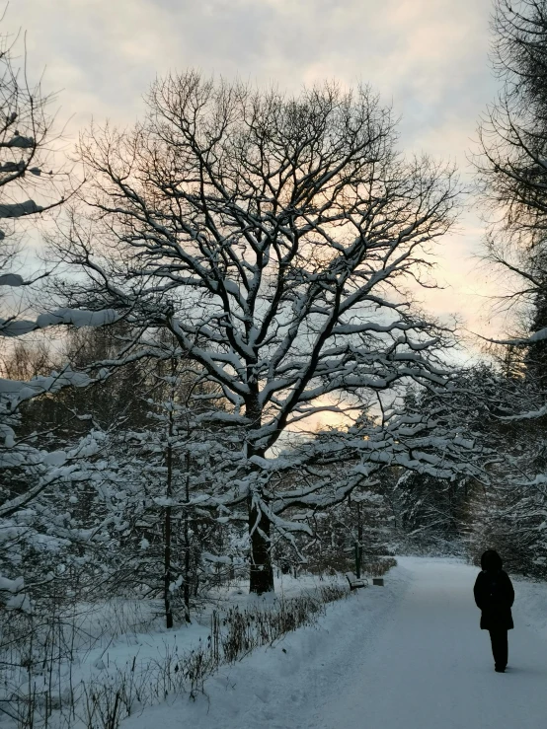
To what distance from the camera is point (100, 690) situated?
5.61m

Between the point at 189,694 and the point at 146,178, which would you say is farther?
the point at 146,178

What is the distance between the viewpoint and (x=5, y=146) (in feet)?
14.4

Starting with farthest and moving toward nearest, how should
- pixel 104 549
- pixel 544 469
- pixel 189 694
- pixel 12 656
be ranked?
pixel 544 469, pixel 104 549, pixel 12 656, pixel 189 694

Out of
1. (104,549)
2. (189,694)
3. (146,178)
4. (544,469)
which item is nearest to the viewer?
(189,694)

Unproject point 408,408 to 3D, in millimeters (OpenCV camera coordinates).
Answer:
(3390, 1118, 13570)

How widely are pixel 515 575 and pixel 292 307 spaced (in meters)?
16.4

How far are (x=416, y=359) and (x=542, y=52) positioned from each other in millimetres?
6632

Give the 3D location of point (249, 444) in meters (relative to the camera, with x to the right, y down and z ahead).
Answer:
(-0.54, 1.80, 12.12)

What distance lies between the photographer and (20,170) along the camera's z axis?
4.45 m

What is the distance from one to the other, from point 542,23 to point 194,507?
33.6 feet

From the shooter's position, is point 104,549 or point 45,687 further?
point 104,549

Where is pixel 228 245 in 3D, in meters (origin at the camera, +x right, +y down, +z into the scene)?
(-1.11, -2.95, 13.32)

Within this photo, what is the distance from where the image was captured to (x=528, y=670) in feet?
23.4

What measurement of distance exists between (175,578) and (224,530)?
254 centimetres

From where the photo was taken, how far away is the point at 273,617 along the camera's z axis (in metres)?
9.16

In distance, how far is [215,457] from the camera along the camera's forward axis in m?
11.4

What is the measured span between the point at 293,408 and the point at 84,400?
8.32 meters

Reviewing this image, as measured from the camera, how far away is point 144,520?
10508mm

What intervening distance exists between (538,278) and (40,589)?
10193mm

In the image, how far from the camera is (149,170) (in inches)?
500

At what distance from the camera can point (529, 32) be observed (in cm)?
900

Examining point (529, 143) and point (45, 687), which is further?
point (529, 143)
